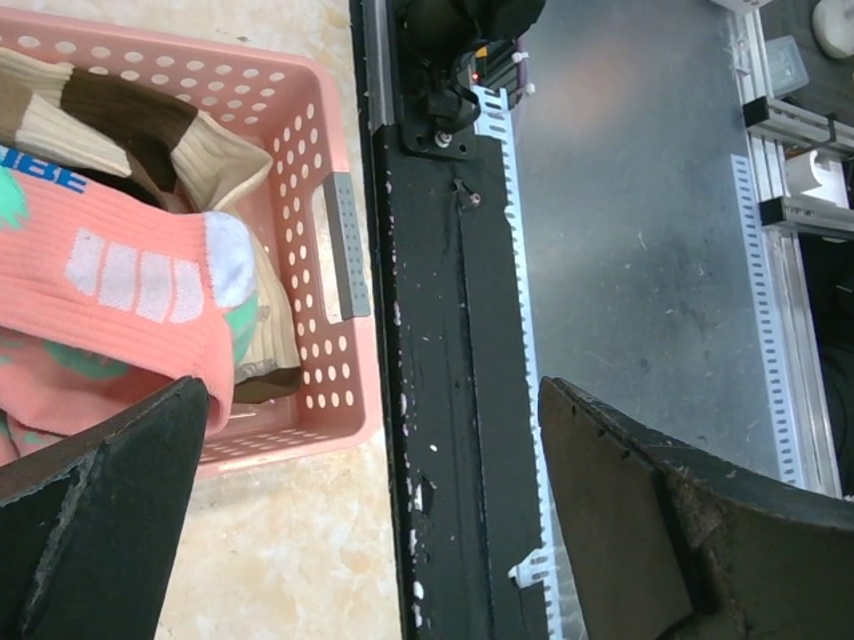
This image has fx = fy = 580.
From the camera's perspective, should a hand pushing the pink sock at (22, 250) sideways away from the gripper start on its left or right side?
right
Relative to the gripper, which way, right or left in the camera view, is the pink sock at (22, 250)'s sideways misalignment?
left
